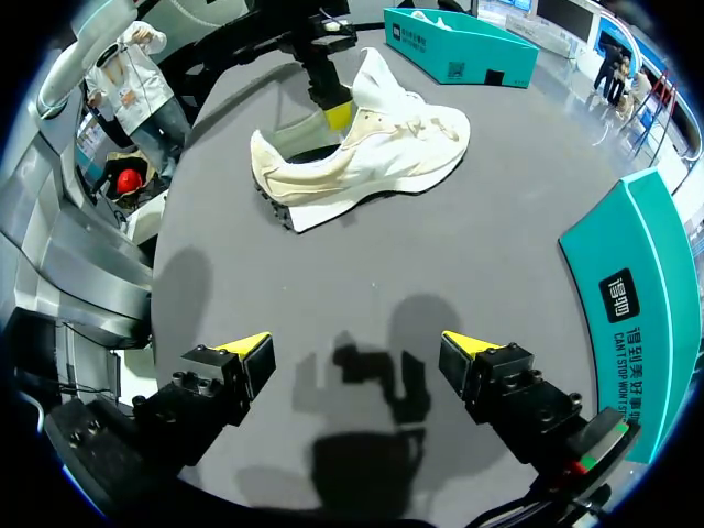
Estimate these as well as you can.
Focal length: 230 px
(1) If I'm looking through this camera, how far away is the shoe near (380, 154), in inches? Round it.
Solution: 9 in
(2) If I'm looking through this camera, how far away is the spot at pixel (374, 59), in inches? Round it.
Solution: 6 in
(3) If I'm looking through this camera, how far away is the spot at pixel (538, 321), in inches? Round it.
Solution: 8 in
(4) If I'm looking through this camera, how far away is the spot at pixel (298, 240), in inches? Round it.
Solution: 11 in
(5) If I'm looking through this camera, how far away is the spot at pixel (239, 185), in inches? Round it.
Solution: 13 in
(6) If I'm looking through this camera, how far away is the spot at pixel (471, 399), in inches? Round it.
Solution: 3 in
